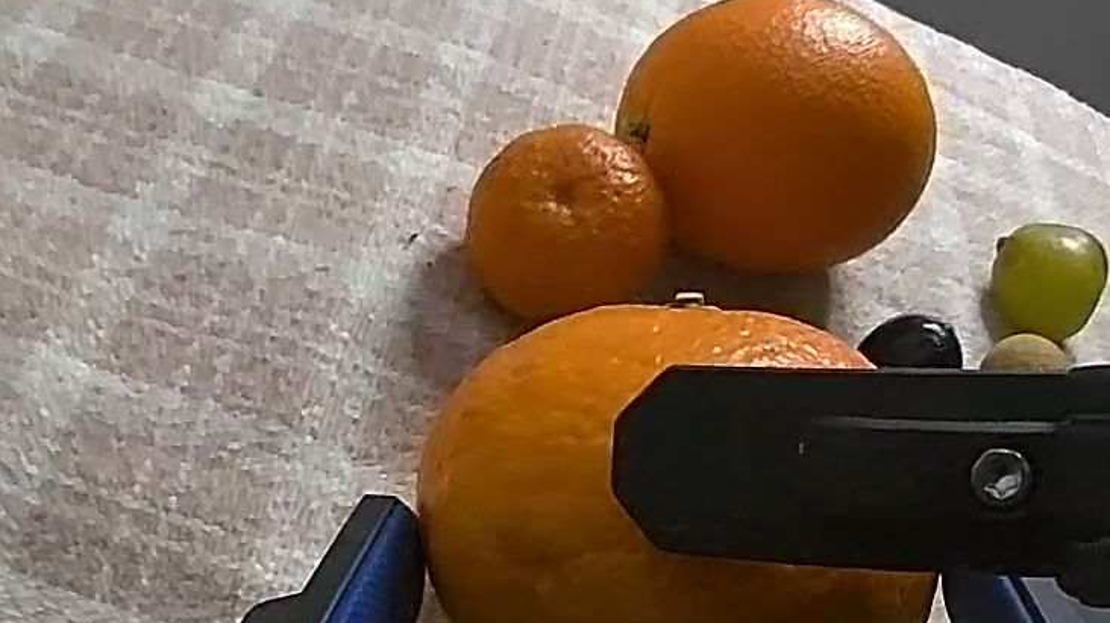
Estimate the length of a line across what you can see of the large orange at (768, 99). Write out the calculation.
Physical size ≈ 6.3 cm
Edge pixels: (718, 3), (850, 257)
Apparent size = √((850 − 718)² + (257 − 3)²) = 286 px
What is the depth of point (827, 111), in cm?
18.8
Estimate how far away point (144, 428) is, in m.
0.133
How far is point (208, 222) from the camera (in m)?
0.164
